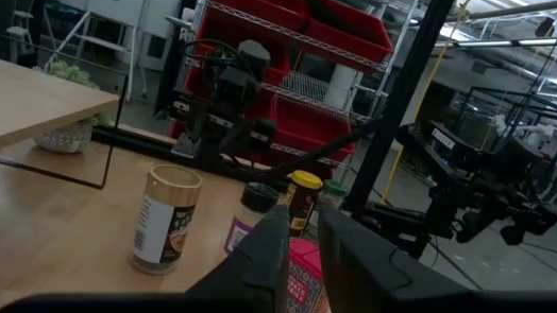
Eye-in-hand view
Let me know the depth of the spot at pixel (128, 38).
468 cm
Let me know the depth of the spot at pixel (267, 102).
213 cm
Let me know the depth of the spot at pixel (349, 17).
213 cm
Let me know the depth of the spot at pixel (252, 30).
203 cm
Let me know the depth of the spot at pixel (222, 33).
204 cm
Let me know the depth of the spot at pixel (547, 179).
76 cm
